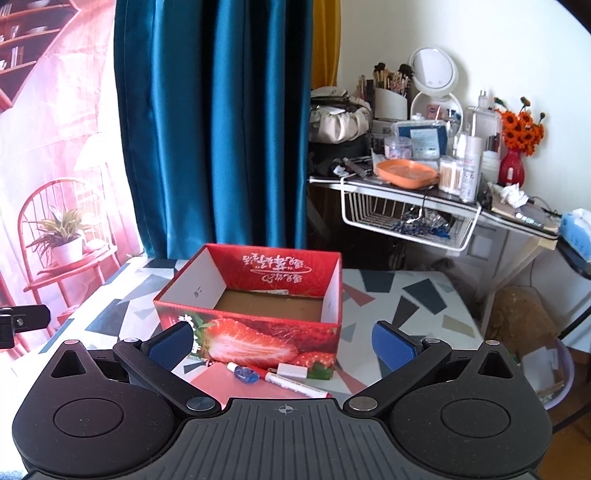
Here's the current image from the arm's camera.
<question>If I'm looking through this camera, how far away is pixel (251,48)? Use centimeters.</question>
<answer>I'd say 52.1 centimeters.</answer>
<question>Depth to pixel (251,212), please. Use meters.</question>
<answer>About 0.726 meters from the camera.</answer>
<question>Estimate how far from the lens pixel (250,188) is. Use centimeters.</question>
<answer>70.0 centimeters, roughly.</answer>
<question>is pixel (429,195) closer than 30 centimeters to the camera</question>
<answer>No.</answer>
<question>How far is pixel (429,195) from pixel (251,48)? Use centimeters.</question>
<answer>Estimated: 55.1 centimeters.</answer>
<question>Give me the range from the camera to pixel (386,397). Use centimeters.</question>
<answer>The camera is 5.8 centimeters from pixel (386,397).</answer>
